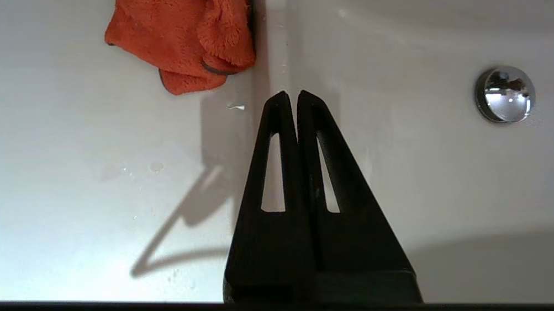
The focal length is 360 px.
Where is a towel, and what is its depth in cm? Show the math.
Location: (183, 20)
Edges: (115, 2), (254, 43)
Apparent span = √((254 - 115)² + (43 - 2)²) = 145 px
Physical span ≈ 11.3 cm
Distance = focal length × physical span / apparent span = 360 × 11.3 / 145 = 28.1 cm
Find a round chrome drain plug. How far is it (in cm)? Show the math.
Location: (504, 93)
Edges: (474, 97), (534, 92)
Apparent span = √((534 - 474)² + (97 - 92)²) = 60 px
Physical span ≈ 7.2 cm
Distance = focal length × physical span / apparent span = 360 × 7.2 / 60 = 43.2 cm
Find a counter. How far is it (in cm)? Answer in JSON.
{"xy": [73, 165], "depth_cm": 28.6}
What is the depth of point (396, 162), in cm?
37.2
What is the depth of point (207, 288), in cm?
28.8
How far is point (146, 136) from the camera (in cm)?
29.9
